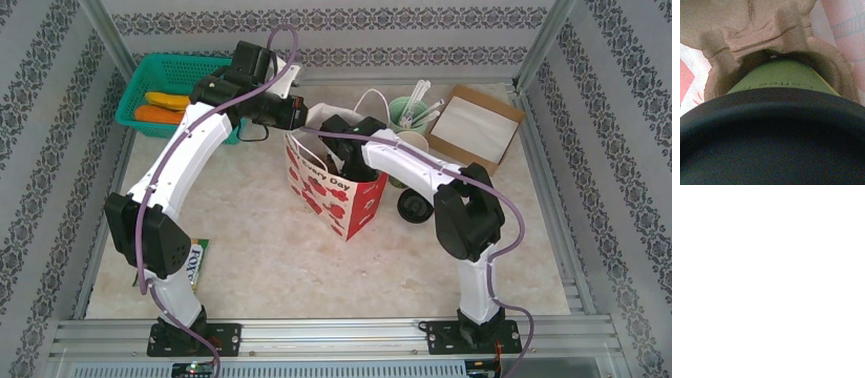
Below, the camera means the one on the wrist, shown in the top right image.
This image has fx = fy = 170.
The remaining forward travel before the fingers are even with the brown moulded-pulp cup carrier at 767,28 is 1.8 in.
